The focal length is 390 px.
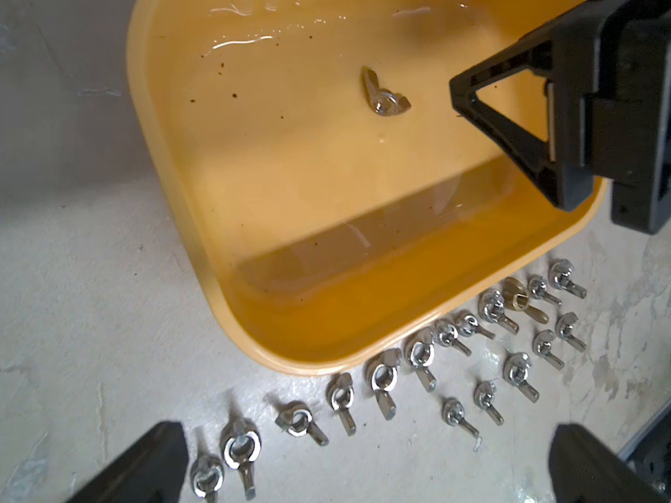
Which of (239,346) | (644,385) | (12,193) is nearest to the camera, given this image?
(239,346)

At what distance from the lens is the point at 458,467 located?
283 millimetres

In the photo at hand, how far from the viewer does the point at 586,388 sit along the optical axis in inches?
13.07

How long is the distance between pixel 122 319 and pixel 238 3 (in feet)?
0.487

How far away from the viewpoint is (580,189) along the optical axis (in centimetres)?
14.6

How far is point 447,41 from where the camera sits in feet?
0.782

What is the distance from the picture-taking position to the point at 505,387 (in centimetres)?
29.5

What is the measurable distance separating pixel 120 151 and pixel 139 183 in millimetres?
16

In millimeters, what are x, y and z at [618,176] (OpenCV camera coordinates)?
(94, -23, 118)

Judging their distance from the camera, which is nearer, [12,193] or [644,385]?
[12,193]

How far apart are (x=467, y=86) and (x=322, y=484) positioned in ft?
0.743

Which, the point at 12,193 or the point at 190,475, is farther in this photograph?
the point at 190,475

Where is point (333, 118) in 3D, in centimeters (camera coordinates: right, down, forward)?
(-0.1, -7.2, 21.9)

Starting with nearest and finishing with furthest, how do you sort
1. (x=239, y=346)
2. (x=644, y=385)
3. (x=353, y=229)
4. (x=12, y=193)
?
(x=239, y=346)
(x=12, y=193)
(x=353, y=229)
(x=644, y=385)

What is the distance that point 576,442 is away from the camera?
0.286ft

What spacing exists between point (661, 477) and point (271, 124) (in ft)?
1.590

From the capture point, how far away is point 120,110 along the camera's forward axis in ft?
0.612

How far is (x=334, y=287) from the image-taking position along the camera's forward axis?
224 mm

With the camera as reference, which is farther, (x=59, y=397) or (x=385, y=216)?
(x=385, y=216)

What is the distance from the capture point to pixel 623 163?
0.114m

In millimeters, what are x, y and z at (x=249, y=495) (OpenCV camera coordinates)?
(-43, 119, 217)

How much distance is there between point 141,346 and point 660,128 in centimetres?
22.5

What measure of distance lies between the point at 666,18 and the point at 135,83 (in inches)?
6.42
